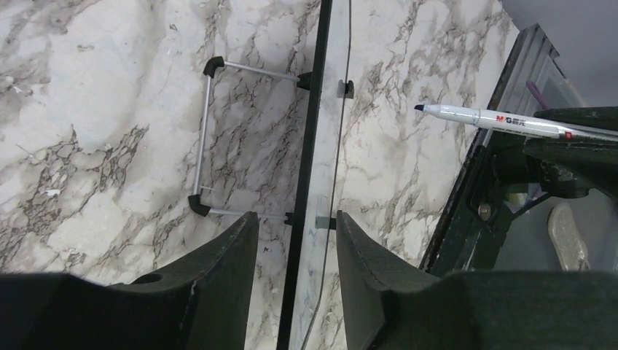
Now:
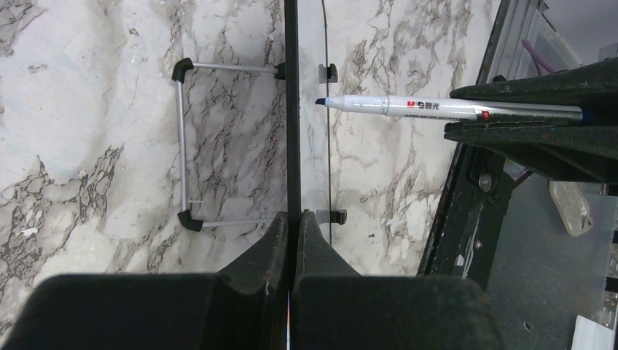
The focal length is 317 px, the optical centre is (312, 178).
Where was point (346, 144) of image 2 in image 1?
[353, 155]
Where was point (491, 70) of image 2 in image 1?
[500, 105]
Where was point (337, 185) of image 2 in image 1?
[341, 193]
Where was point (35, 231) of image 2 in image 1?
[57, 192]
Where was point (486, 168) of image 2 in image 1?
[486, 197]
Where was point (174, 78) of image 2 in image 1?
[205, 72]
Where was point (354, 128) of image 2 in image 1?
[363, 142]
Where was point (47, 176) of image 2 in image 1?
[76, 144]
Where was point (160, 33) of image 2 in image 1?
[196, 32]
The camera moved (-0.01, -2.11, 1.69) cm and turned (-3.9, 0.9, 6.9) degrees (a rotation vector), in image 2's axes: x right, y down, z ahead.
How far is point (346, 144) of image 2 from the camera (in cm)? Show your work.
In image 1: (353, 155)
Lens distortion: small
Corrected for the turn = (353, 155) rotated by (3.9, -0.9, -6.9) degrees = (344, 129)
Shift in y = 129 - 144 = -15 px
Pixels from centre = 129 - 178 = -49 px
Depth = (focal length * move down - pixels from centre * move ahead) / shift = (317 * (-2.11) - (-49) * 1.69) / (-15) = (-668.87 - (-82.81)) / (-15) = -586.06 / (-15) = 39.1 cm
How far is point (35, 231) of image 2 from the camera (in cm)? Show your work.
In image 1: (57, 192)
Lens distortion: small
Corrected for the turn = (57, 192) rotated by (3.9, -0.9, -6.9) degrees = (52, 202)
Shift in y = 202 - 231 = -29 px
Pixels from centre = 202 - 178 = 24 px
Depth = (focal length * move down - pixels from centre * move ahead) / shift = (317 * (-2.11) - 24 * 1.69) / (-29) = (-668.87 - 40.56) / (-29) = -709.43 / (-29) = 24.5 cm
